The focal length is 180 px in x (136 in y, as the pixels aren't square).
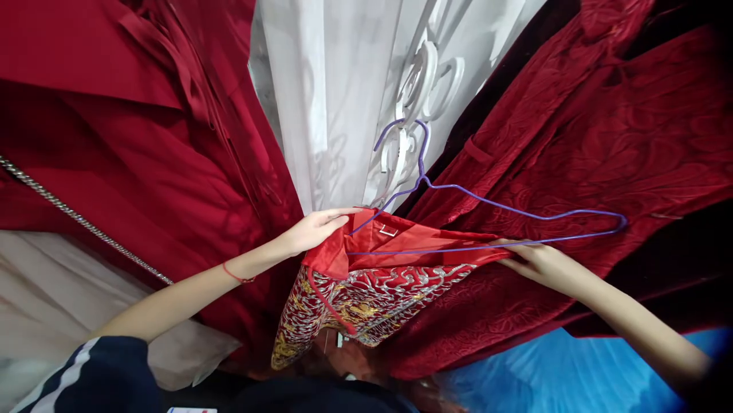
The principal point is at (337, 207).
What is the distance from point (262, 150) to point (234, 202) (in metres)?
0.16

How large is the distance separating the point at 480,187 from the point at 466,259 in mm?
158

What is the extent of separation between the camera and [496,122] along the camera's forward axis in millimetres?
324

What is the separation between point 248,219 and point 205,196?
4.63 inches

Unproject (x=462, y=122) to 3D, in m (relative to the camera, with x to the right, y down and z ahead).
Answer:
(0.280, -0.252, 0.403)

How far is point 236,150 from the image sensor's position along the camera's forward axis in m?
0.32

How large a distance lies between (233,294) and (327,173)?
61.3cm

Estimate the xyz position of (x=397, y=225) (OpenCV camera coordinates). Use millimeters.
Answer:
(117, 47, 345)

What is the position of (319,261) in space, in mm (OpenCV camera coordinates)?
(-22, 95, 238)

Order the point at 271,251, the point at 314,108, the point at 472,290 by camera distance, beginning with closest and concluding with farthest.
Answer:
the point at 271,251 < the point at 472,290 < the point at 314,108

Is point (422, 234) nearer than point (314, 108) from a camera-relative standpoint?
Yes

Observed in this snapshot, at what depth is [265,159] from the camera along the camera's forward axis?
39.8 centimetres

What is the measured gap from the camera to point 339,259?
24.6 cm

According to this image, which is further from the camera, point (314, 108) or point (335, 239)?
point (314, 108)

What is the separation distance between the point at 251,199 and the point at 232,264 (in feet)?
0.69

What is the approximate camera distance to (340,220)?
0.887ft

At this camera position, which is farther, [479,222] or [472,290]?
[472,290]

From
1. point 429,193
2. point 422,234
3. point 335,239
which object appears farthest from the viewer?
point 429,193

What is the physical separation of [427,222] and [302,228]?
324 millimetres

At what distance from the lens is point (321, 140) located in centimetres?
52.9

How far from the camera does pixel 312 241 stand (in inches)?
9.06

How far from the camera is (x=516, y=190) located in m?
0.29

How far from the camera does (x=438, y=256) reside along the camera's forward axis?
371mm
